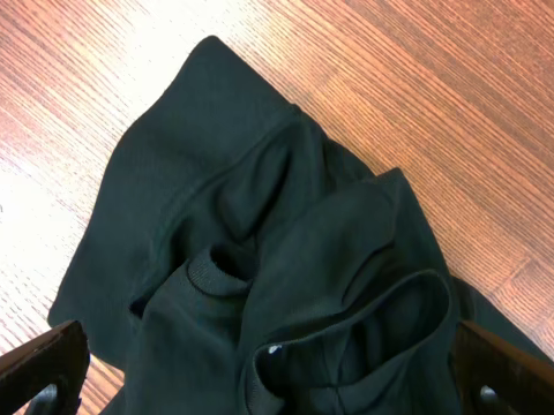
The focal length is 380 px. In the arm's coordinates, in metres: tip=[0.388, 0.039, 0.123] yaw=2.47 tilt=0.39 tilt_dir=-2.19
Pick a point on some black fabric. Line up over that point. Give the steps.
Black fabric: pixel (260, 289)
Spot straight below the gripper: (274, 256)
Gap right in the picture ≈ -0.007 m
Gap up in the picture ≈ -0.017 m
Picture right, in the arm's axes = (cos(yaw), sin(yaw)) = (cos(2.47), sin(2.47)) = (-0.783, 0.622)
Picture up, in the arm's axes = (-sin(yaw), cos(yaw)) = (-0.622, -0.783)
Move = gap right × picture right + gap up × picture up = -0.007 × (-0.783, 0.622) + (-0.017) × (-0.622, -0.783) = (0.016, 0.009) m
New position = tip + move = (0.388, 0.039) + (0.016, 0.009) = (0.404, 0.048) m
Distance to move = √(0.016² + 0.009²) = 0.018 m
Lined up before the move (within 0.02 m)? 0.018 < 0.02, so yes
